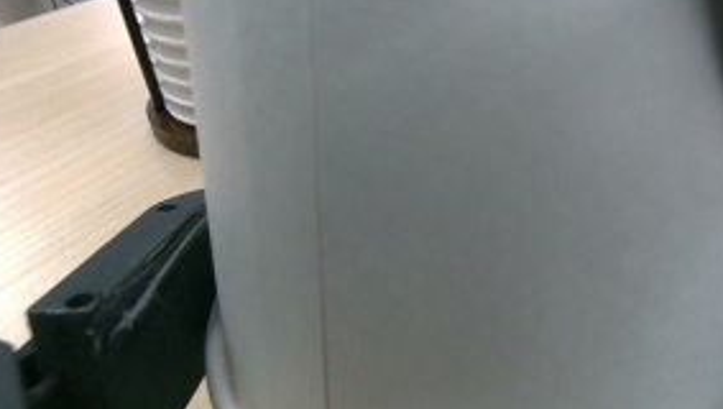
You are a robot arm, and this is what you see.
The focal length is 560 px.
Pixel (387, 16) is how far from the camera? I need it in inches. 1.8
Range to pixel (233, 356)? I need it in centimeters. 7.7
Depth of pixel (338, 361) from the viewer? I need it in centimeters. 6.2
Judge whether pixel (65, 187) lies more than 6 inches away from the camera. Yep.
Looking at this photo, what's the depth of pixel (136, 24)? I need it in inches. 10.5
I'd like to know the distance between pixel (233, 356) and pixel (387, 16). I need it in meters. 0.051
